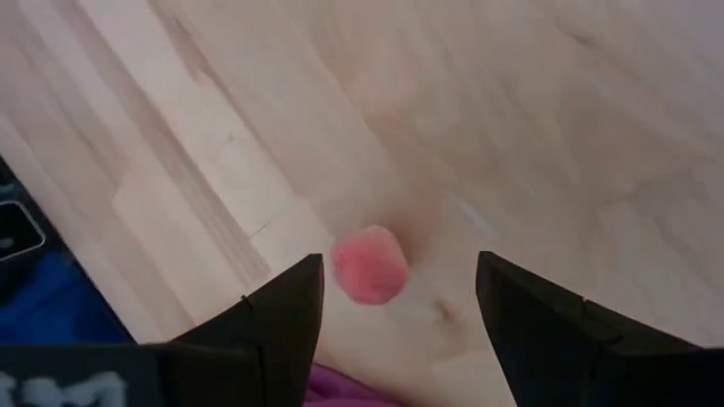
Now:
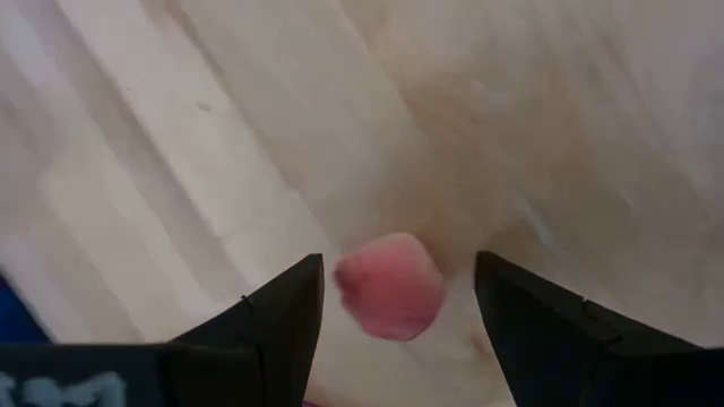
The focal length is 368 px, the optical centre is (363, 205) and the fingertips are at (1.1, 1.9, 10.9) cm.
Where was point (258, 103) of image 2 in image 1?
[270, 133]
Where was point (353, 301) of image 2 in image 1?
[343, 276]
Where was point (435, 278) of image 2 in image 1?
[401, 257]
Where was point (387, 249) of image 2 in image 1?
[366, 237]
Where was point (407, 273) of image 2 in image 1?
[381, 254]
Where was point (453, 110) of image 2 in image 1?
[406, 135]
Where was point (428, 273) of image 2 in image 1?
[396, 254]
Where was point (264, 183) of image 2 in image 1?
[277, 192]
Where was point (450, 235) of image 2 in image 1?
[411, 225]
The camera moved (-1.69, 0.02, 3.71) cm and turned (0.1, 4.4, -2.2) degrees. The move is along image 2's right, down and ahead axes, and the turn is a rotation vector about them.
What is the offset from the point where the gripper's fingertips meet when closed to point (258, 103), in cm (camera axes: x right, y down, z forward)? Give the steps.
In image 1: (270, 133)
Lens distortion: small
With the camera's turn undone = (270, 133) rotated by (-0.1, -4.4, 2.2) degrees = (242, 128)
Disparity in y = 128 − 103 = 25 px
Pixels from centre = 128 − 205 = -77 px
Depth = (focal length × move down − pixels from centre × move ahead) / disparity = (368 × 0.02 − (-77) × 3.71) / 25 = (7.36 − (-285.67)) / 25 = 293.03 / 25 = 11.7 cm
Right of the camera = (x − centre x) × depth / focal length = (258 − 363) × 11.7 / 368 = -3.3 cm
Down from the camera = (y − centre y) × depth / focal length = (103 − 205) × 11.7 / 368 = -3.2 cm
Offset = (right, down, depth) − fingertips = (-3.3, -3.2, 11.7) − (1.1, 1.9, 10.9) = (-4.4, -5.1, 0.8) cm
Would closing now pinch that exact spot? no
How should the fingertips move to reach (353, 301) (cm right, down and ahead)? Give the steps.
In image 1: (343, 276)
Lens distortion: small
With the camera's turn undone = (343, 276) rotated by (-0.1, -4.4, 2.2) degrees = (312, 276)
Disparity in x = 312 − 353 = -41 px
Pixels from centre = 312 − 363 = -51 px
Depth = (focal length × move right − pixels from centre × move ahead) / disparity = (368 × (-1.69) − (-51) × 3.71) / (-41) = (-621.92 − (-189.21)) / (-41) = -432.71 / (-41) = 10.6 cm
Right of the camera = (x − centre x) × depth / focal length = (353 − 363) × 10.6 / 368 = -0.3 cm
Down from the camera = (y − centre y) × depth / focal length = (301 − 205) × 10.6 / 368 = 2.8 cm
Offset = (right, down, depth) − fingertips = (-0.3, 2.8, 10.6) − (1.1, 1.9, 10.9) = (-1.4, 0.9, -0.3) cm
Would closing now pinch that exact spot? yes
